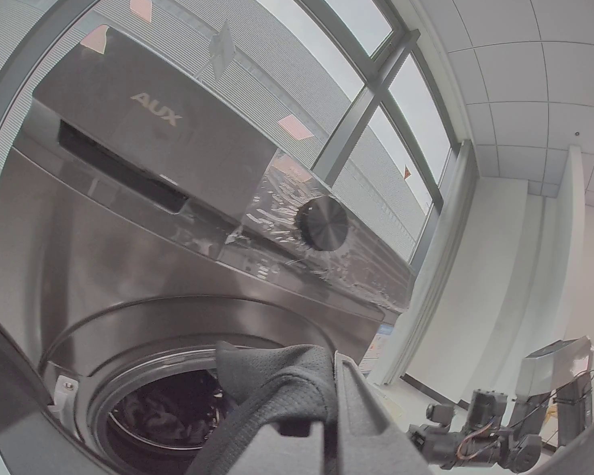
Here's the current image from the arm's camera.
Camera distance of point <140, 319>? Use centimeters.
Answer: 16 cm
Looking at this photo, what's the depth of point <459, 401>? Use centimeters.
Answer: 139 cm
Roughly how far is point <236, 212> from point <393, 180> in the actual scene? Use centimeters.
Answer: 163 cm
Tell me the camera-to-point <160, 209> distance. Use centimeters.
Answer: 15 cm
